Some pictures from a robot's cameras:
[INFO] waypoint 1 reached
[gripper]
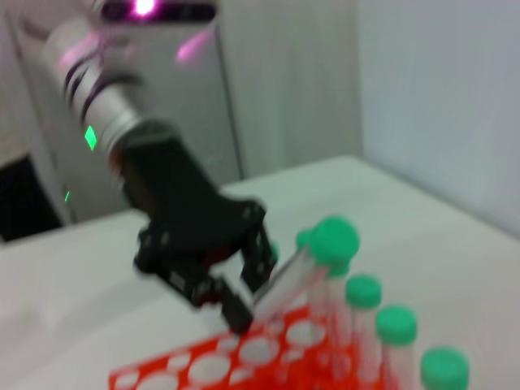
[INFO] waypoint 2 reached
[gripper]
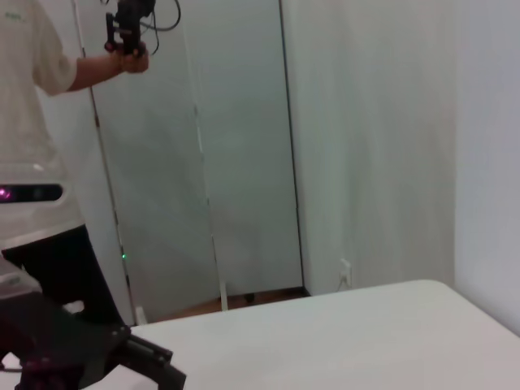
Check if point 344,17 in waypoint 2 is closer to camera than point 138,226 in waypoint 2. yes
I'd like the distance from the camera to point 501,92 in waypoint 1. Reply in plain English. Relative to the camera, point 501,92 in waypoint 1 sits at a depth of 0.513 m.
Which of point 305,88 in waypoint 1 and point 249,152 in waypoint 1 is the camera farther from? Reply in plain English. Of point 305,88 in waypoint 1 and point 249,152 in waypoint 1, the camera is farther from point 249,152 in waypoint 1.
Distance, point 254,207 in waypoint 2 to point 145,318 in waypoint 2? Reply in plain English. The actual distance between point 254,207 in waypoint 2 and point 145,318 in waypoint 2 is close to 0.610 m.
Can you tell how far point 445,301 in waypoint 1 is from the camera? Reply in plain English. Point 445,301 in waypoint 1 lies at roughly 0.468 m from the camera.
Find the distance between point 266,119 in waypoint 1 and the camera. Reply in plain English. The estimated depth of point 266,119 in waypoint 1 from the camera is 1.491 m.
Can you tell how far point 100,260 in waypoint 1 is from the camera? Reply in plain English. Measured from the camera, point 100,260 in waypoint 1 is 0.632 m away.
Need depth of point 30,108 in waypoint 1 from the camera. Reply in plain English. The camera's distance to point 30,108 in waypoint 1 comes out to 1.774 m.
